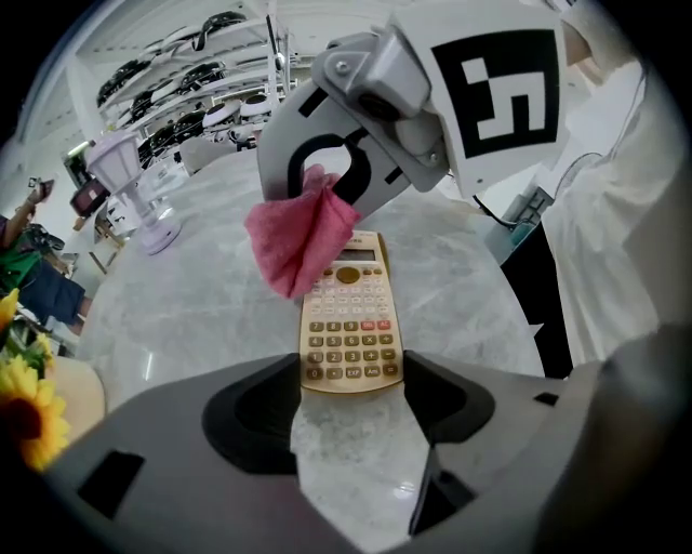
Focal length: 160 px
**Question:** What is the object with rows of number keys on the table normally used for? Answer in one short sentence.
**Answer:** It is used for doing math calculations.

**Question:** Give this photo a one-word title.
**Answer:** Grippers

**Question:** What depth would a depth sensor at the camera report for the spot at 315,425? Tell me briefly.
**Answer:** Relative to the camera, the spot at 315,425 sits at a depth of 90 mm.

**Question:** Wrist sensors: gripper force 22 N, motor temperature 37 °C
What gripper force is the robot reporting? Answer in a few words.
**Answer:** 22 N

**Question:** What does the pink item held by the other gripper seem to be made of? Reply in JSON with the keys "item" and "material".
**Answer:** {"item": "pink item", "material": "fabric"}

